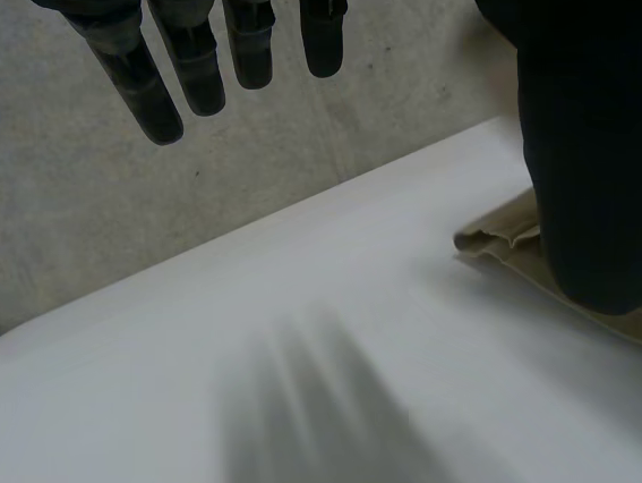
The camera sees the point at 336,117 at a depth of 27.5 in.
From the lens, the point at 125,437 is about 11.3 in away.
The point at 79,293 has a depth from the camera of 26.0 in.
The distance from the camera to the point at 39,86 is 23.1 in.
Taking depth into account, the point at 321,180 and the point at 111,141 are 12.1 in apart.
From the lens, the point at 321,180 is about 28.2 in away.
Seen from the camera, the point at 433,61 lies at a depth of 28.2 in.
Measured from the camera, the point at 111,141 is 24.6 in away.
